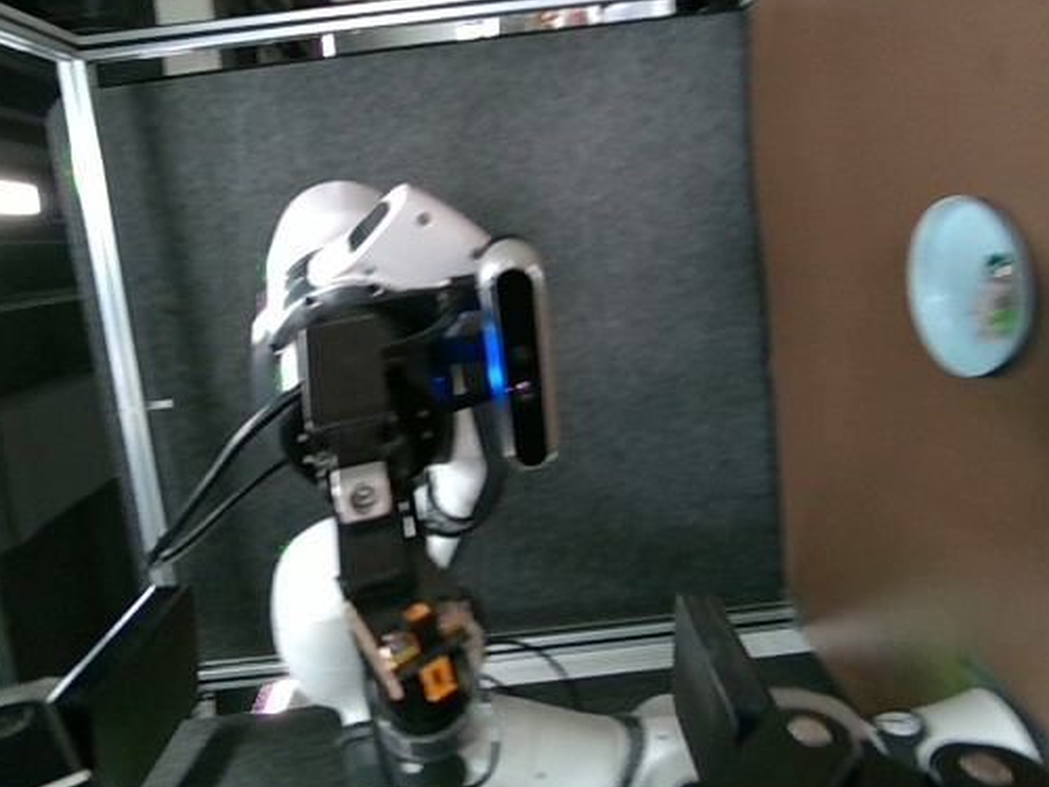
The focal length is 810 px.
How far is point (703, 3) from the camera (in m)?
1.479
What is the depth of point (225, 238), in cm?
150.2
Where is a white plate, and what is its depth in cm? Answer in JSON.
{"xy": [968, 267], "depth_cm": 81.3}
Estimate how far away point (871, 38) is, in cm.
99.5
